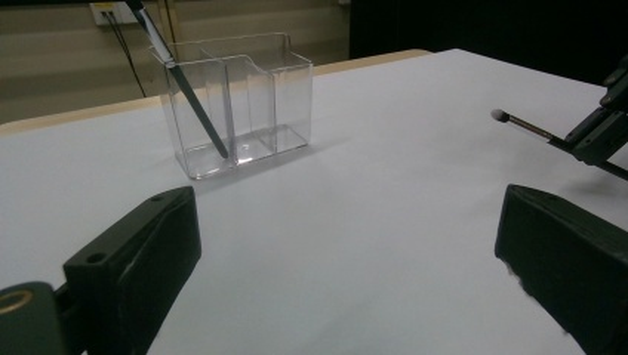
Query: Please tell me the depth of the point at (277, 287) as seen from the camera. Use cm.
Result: 19.8 centimetres
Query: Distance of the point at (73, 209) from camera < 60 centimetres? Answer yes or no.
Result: Yes
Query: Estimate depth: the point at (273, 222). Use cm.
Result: 24.4 centimetres
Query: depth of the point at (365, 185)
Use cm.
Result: 28.5 centimetres
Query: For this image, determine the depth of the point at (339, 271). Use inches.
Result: 8.2 inches
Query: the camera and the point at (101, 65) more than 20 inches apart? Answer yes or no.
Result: Yes
